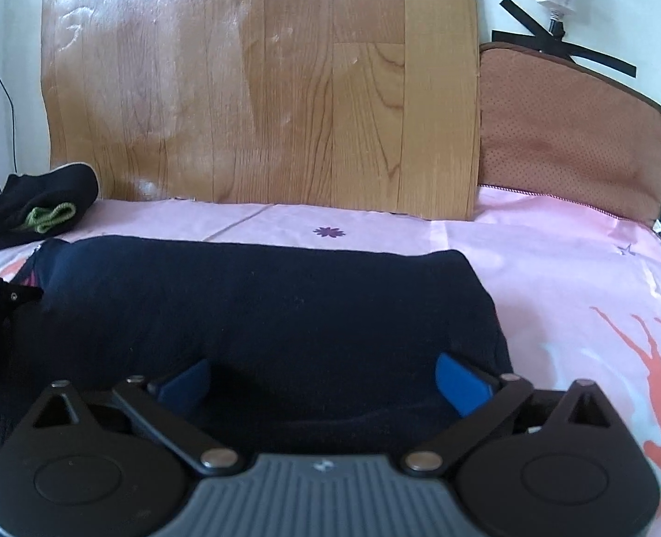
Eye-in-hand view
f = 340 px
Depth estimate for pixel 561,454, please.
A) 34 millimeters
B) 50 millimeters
B) 50 millimeters
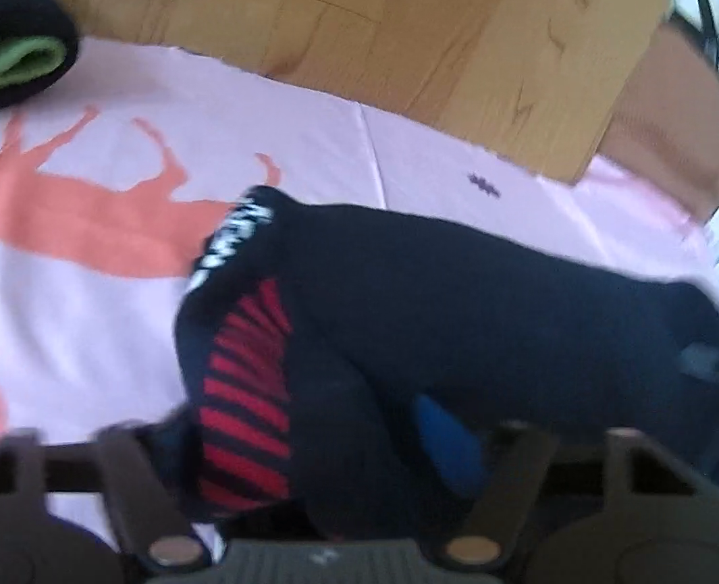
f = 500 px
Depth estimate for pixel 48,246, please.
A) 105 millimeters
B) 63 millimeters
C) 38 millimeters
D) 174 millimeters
D) 174 millimeters
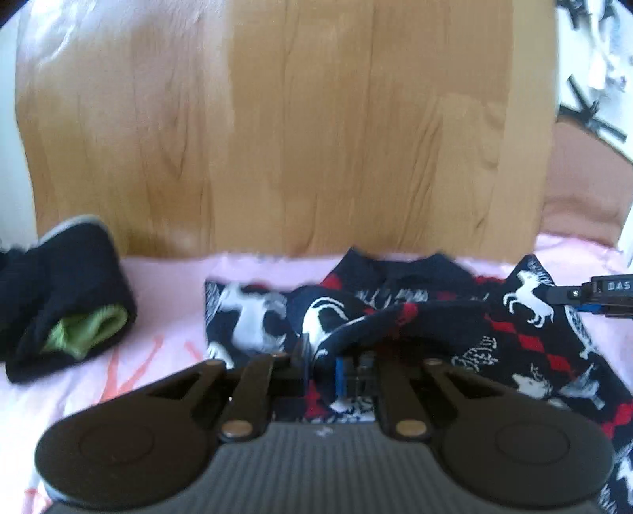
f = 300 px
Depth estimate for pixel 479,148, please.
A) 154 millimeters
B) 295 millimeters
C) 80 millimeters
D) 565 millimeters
B) 295 millimeters
